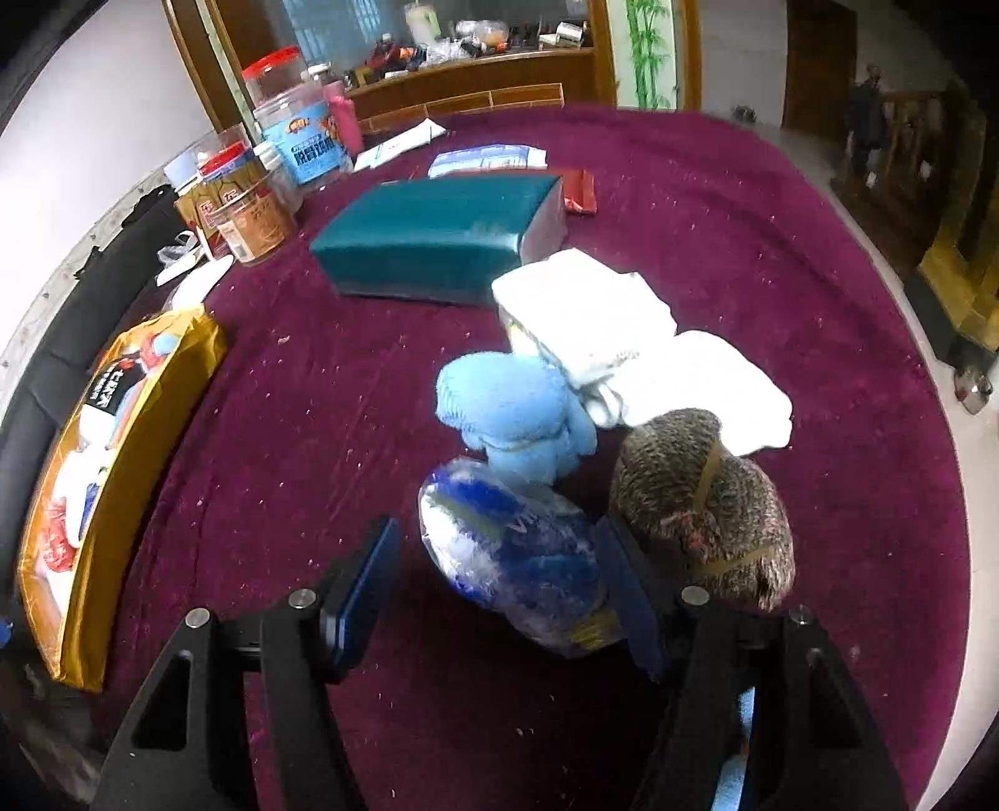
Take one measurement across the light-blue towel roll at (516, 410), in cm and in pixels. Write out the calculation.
Actual size ≈ 5.8 cm
Edges: (459, 357), (577, 468)
Size in the image = √((577 − 459)² + (468 − 357)²) = 162 px
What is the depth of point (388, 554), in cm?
9.8
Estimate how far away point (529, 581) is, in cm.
10.3
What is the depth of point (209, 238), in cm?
35.2
